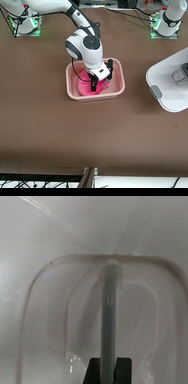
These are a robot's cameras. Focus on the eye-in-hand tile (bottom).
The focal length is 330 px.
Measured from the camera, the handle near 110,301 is 16.2 centimetres away.
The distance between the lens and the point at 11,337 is 19.0 centimetres.
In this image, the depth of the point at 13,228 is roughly 17.9 centimetres.
